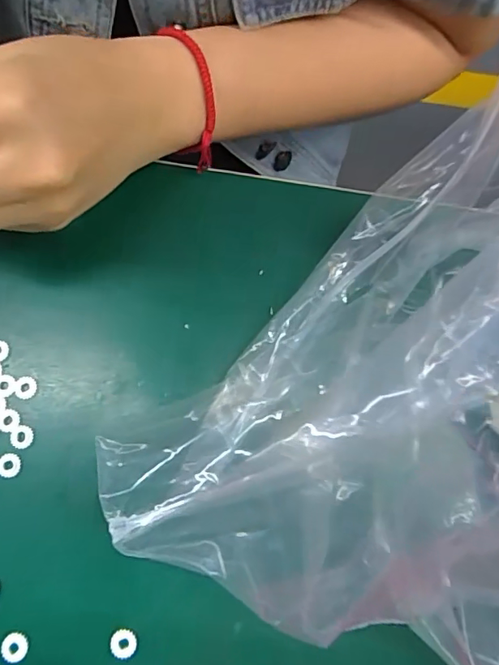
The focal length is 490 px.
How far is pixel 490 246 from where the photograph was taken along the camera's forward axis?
206 millimetres

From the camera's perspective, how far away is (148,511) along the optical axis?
17.1 cm

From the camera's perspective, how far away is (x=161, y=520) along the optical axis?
0.550ft

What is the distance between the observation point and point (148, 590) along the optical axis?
219mm

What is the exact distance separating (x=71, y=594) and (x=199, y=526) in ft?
0.316

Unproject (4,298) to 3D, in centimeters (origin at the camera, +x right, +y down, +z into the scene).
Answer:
(-13.3, -1.9, 25.1)

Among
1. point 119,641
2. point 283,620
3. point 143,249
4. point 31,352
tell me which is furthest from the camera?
point 143,249

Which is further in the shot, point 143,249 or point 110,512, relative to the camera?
point 143,249

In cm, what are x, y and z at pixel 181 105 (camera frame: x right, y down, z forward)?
(-3.4, -11.1, 22.8)

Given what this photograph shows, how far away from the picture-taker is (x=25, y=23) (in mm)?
237

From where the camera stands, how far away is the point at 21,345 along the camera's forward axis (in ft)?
0.774

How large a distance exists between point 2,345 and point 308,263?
0.156 meters

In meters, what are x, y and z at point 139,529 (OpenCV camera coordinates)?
(-0.038, 0.066, 0.168)

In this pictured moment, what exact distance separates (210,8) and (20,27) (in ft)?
0.347

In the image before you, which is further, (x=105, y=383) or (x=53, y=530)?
(x=105, y=383)

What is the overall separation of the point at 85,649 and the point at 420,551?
0.148 meters

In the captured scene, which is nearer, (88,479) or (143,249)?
(88,479)

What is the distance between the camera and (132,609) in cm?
21.8

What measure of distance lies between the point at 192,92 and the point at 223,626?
0.242 m

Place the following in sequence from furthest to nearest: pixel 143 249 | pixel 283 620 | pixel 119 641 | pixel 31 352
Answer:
pixel 143 249, pixel 31 352, pixel 119 641, pixel 283 620

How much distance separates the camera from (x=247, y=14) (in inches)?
8.95

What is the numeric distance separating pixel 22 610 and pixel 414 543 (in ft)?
0.560

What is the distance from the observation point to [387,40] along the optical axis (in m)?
0.277
